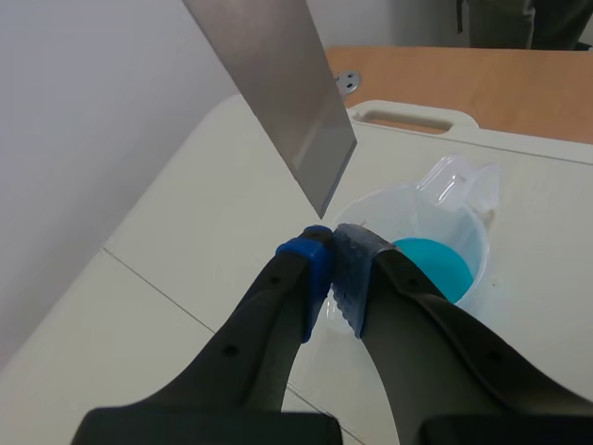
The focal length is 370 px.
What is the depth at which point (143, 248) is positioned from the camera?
444 millimetres

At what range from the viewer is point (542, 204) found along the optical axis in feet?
0.913

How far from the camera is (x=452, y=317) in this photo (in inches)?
2.95

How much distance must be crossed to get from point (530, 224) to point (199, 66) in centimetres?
59.6

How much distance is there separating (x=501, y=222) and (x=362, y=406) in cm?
17.4

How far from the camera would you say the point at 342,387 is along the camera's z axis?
26.9 centimetres

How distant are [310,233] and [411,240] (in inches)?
6.97

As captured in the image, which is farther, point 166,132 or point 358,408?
point 166,132

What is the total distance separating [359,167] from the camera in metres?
0.374

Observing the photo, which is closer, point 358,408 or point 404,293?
point 404,293

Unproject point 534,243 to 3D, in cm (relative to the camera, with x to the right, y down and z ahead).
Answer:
(17.3, 1.6, 26.6)

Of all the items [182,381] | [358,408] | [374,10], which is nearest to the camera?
[182,381]

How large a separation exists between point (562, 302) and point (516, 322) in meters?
0.032

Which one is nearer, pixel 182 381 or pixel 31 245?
pixel 182 381

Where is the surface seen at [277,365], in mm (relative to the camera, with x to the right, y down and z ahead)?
(-4, 32, 82)

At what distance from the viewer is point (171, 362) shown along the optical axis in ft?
1.128

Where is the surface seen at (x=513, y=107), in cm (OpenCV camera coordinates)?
(35.1, -18.7, 59.6)

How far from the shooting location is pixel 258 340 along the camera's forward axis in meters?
0.071

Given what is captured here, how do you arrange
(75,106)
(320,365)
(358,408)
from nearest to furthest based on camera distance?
(358,408) → (320,365) → (75,106)

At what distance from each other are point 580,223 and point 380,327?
0.796ft

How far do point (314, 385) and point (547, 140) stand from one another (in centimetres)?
27.6

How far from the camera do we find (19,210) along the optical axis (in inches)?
20.27

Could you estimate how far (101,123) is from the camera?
1.855ft
